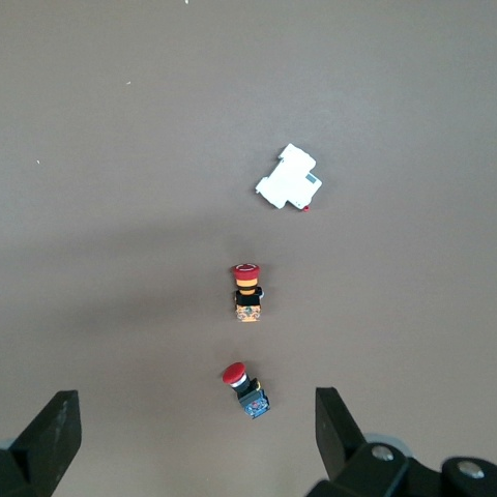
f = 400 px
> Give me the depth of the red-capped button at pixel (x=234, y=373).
58.6 cm
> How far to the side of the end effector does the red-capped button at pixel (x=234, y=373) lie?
3.0 cm to the right
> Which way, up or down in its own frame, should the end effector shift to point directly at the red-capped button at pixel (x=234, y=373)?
down
